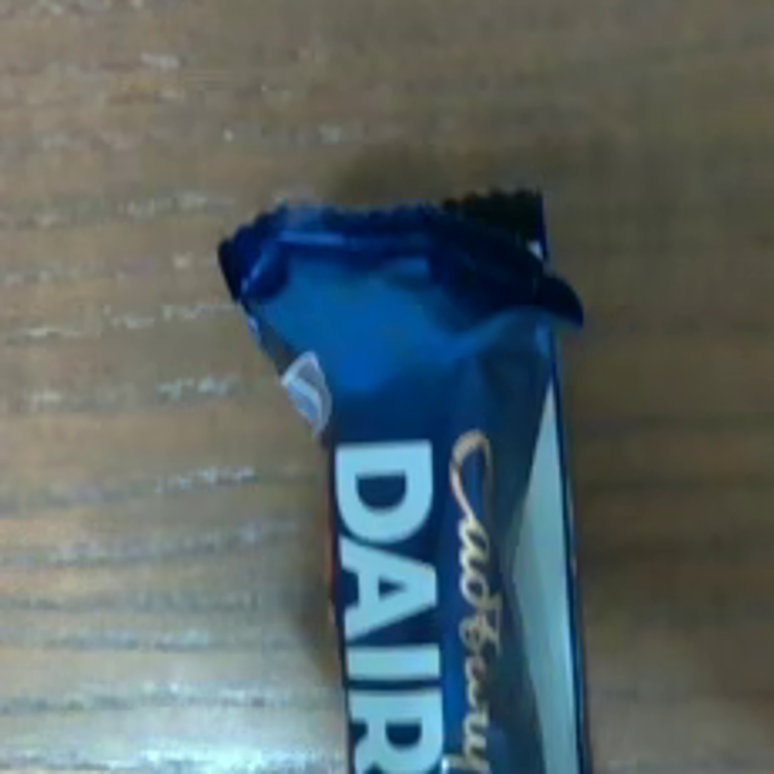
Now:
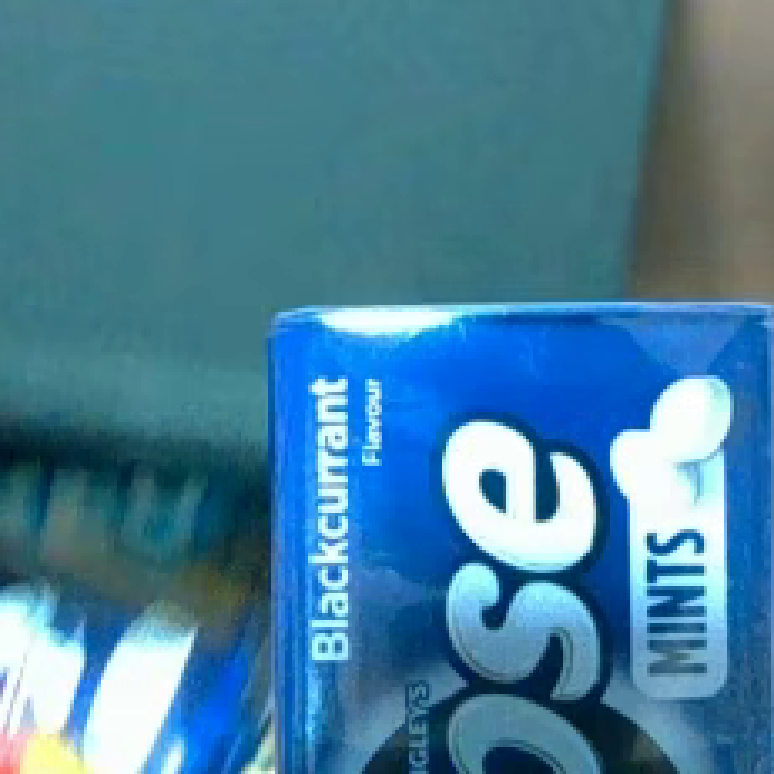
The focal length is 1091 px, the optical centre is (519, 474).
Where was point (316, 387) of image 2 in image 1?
moved
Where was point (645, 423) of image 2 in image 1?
moved
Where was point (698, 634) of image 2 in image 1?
moved
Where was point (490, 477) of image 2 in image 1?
moved
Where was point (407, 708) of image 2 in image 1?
moved
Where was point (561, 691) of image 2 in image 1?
moved
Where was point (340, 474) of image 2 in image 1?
moved
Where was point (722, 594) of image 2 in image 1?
moved
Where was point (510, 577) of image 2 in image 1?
moved
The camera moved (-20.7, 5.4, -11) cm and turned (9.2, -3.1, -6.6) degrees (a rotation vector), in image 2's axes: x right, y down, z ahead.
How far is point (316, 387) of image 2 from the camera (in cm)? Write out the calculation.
Same point in image 1: it moved, so can't triangulate
Depth ≈ 7.8 cm
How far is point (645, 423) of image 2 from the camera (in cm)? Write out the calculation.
Same point in image 1: it moved, so can't triangulate
Depth ≈ 7.6 cm
